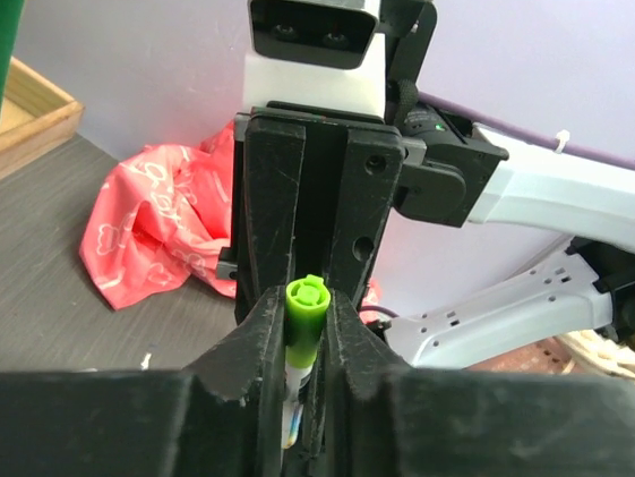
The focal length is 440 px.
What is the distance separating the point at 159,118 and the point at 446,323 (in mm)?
492

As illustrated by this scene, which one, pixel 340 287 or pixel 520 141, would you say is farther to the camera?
pixel 520 141

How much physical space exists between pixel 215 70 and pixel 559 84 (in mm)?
463

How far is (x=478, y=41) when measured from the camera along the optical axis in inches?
22.63

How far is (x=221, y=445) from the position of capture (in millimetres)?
52

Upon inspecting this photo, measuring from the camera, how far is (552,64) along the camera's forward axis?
0.58 metres

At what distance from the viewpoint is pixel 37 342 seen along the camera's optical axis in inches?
14.71

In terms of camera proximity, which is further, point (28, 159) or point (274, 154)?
point (28, 159)

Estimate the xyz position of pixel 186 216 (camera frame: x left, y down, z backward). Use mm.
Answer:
(153, -25, -512)

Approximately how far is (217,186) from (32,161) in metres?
0.22

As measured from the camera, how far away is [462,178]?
265 millimetres

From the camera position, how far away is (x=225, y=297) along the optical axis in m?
0.57

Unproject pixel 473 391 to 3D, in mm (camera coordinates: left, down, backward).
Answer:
(-13, 12, -35)

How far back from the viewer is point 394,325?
447 millimetres

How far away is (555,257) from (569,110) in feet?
0.99

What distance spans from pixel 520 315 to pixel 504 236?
0.35 metres

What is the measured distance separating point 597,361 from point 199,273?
2.126ft

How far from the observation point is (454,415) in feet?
0.13

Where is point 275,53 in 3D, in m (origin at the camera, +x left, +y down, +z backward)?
(0.016, -0.069, -0.166)

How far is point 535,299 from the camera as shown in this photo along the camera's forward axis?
1.290 ft

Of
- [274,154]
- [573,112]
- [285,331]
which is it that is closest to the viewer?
[285,331]

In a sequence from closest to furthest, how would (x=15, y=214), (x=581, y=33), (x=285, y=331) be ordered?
(x=285, y=331) → (x=15, y=214) → (x=581, y=33)

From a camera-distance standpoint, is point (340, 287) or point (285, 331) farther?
point (340, 287)
